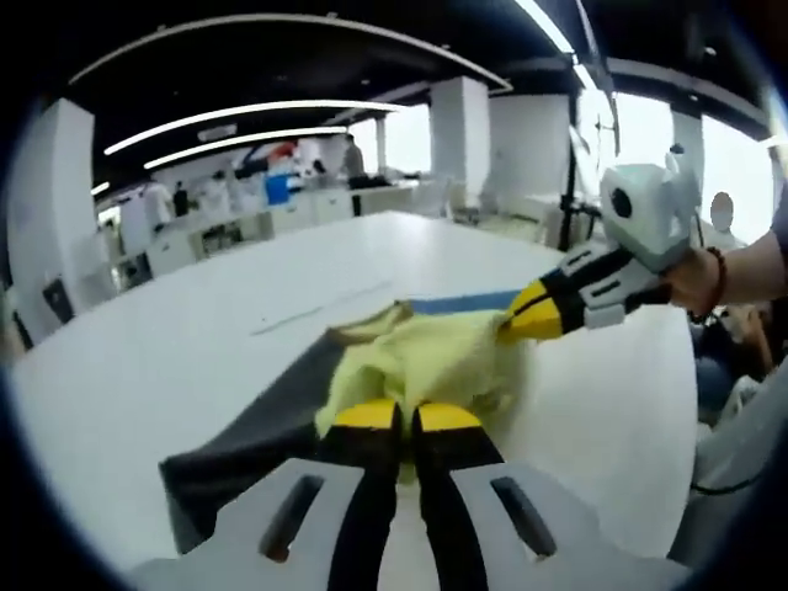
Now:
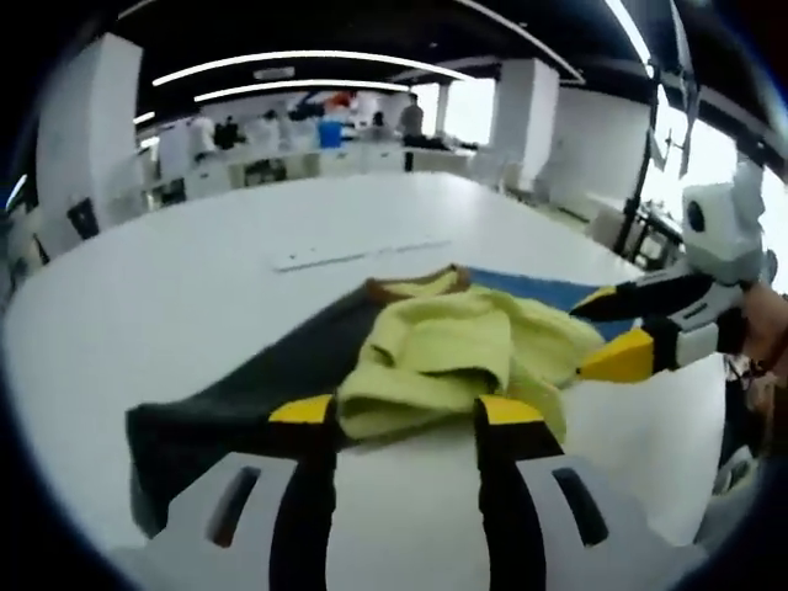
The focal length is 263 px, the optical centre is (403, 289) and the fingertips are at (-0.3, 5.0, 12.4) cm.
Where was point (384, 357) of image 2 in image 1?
[352, 391]
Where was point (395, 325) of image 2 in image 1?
[356, 363]
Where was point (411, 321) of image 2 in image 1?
[369, 357]
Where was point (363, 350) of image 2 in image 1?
[333, 388]
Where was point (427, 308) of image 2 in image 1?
[380, 343]
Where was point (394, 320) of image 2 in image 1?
[354, 359]
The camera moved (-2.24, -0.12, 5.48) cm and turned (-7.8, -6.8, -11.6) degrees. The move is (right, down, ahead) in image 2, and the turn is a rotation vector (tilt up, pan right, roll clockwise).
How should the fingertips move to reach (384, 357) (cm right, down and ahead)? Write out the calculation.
Same point in image 1: (352, 391)
Lens distortion: too large to triangulate
Estimated depth ≈ 18.7 cm
Right of the camera ≈ -1.4 cm
Down from the camera ≈ 5.0 cm
From the fingertips = (right, down, depth) − fingertips = (-1.4, 5.0, 18.7) − (-0.3, 5.0, 12.4) = (-1.1, 0.0, 6.3) cm
Would the fingertips close on that exact spot? no
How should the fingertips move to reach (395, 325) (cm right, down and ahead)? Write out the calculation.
Same point in image 1: (356, 363)
Lens distortion: too large to triangulate
Estimated depth ≈ 20.7 cm
Right of the camera = (x − centre x) × depth / focal length = (395 − 403) × 20.7 / 263 = -0.6 cm
Down from the camera = (y − centre y) × depth / focal length = (325 − 289) × 20.7 / 263 = 2.8 cm
From the fingertips = (right, down, depth) − fingertips = (-0.6, 2.8, 20.7) − (-0.3, 5.0, 12.4) = (-0.3, -2.2, 8.3) cm
Would the fingertips close on that exact spot? no
